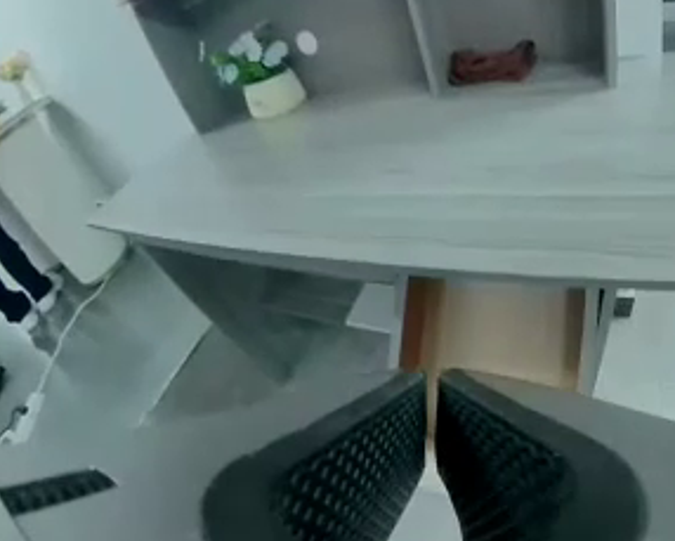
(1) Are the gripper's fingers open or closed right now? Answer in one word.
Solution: Closed
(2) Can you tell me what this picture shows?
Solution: A robot gripper's black fingers point toward a pale desk with an open drawer beneath it, while a potted plant with white flowers and a reddish-brown object sit in the shelf compartments above.
(3) Going by depth from the camera, is pixel x=350, y=67 the nearer one relative to the drawer at pixel x=494, y=327?
Solution: No
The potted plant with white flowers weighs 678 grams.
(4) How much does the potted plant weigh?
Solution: The potted plant weighs 678 grams.
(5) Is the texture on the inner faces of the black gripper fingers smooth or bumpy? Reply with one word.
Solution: Bumpy
(6) Estimate depth: pixel x=152, y=223.
Solution: It's roughly 54.6 cm from the lens.
(7) Pixel x=187, y=350 and the drawer at pixel x=494, y=327: distance?
Solution: Around 86.5 cm.
